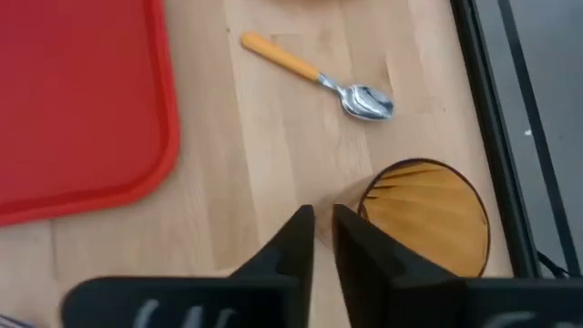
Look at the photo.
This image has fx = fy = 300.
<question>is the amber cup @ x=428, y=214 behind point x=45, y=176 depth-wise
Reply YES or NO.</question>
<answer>NO</answer>
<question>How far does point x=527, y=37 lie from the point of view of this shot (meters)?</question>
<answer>1.687 meters</answer>
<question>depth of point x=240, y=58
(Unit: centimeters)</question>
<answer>32.0 centimeters</answer>
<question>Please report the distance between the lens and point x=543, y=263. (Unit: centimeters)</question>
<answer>34.6 centimeters</answer>
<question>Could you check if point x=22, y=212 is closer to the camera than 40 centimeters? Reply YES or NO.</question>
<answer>YES</answer>
